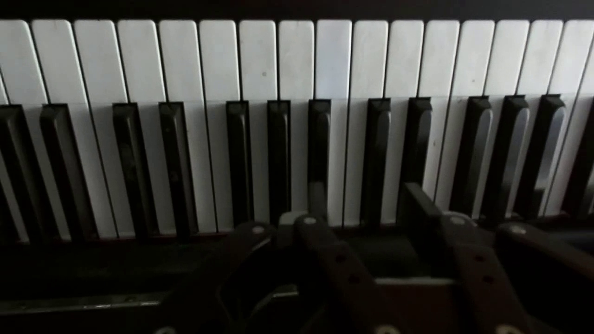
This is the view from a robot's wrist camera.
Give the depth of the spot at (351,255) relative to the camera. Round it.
approximately 4 in
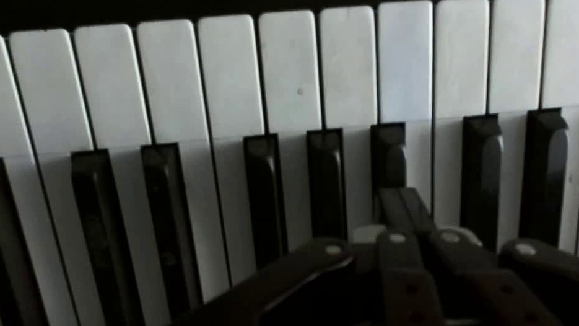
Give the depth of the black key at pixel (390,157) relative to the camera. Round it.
approximately 7 in
